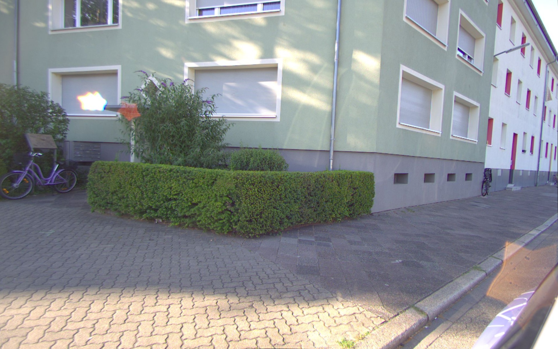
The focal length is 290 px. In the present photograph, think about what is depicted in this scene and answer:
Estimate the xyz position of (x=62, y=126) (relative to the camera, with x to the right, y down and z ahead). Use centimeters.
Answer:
(-622, -126, 844)

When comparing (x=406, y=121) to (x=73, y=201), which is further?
(x=406, y=121)

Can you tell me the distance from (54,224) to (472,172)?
14882 mm

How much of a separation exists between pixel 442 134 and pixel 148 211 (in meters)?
9.71

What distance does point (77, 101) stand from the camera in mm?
10596

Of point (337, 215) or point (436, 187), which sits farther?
point (436, 187)

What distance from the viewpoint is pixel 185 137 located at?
628 centimetres

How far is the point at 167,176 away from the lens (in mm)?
5154

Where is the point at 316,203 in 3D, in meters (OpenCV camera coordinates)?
(0.90, 0.66, 6.25)

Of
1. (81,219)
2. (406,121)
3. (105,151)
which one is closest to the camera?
(81,219)

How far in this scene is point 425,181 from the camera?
9632 mm

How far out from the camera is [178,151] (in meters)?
6.32

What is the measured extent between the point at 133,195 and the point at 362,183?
5.00 metres

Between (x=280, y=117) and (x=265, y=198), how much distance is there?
385 cm

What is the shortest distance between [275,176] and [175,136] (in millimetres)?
2496

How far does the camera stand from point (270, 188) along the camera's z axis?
4993mm

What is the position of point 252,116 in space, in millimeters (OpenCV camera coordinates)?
(-659, -1554, 8479)

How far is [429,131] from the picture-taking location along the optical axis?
9554 mm

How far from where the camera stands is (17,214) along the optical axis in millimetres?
5453

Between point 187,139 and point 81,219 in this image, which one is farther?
point 187,139

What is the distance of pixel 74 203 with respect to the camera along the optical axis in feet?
21.9

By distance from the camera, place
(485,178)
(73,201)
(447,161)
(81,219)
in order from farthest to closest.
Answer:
(485,178) > (447,161) > (73,201) > (81,219)

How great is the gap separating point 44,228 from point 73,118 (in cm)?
696
